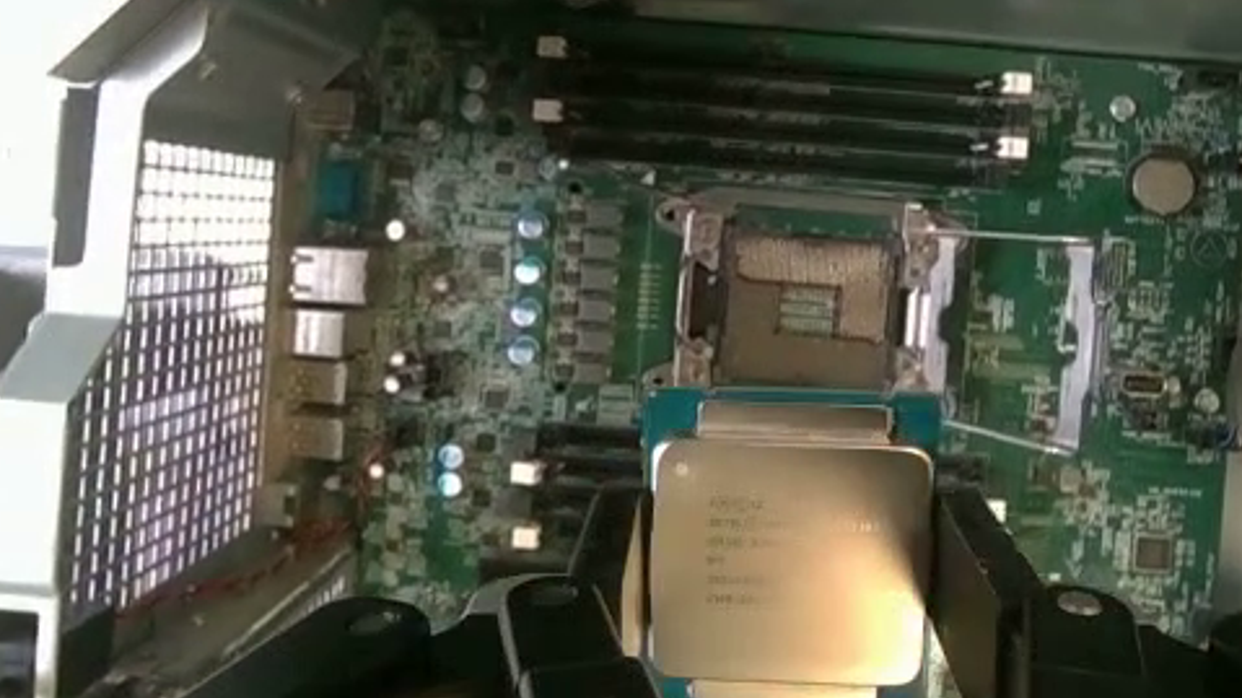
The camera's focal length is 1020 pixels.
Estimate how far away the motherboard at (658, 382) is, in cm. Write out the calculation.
True size ≈ 30.3 cm
Edges: (289, 342), (1227, 446)
Size in pixels = √((1227 − 289)² + (446 − 342)²) = 944 px
Depth = focal length × true size / size in pixels = 1020 × 30.3 / 944 = 32.7 cm
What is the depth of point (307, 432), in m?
0.330
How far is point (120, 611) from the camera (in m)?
0.222
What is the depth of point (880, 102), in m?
0.338
